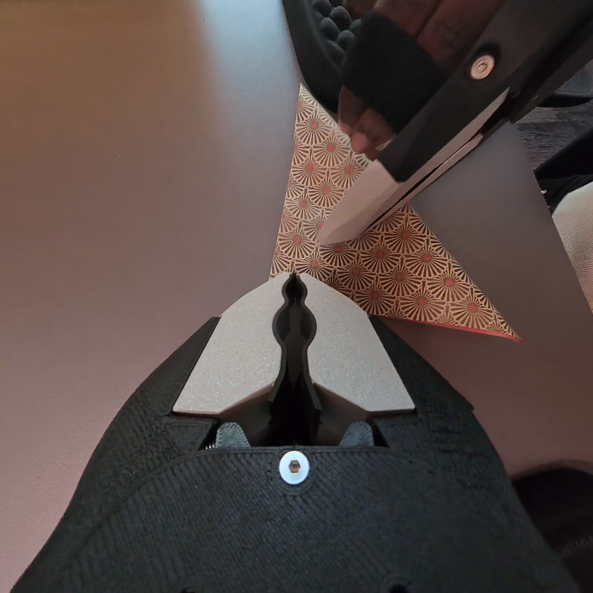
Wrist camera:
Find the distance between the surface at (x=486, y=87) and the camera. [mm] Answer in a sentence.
It's about 73 mm away.
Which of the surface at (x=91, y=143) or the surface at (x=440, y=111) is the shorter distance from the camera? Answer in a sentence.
The surface at (x=440, y=111) is the nearer one.
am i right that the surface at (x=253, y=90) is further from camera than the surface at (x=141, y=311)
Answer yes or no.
yes
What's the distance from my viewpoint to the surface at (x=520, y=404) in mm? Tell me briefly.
143 mm or so.
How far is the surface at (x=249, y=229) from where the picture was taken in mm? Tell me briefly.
151 mm.
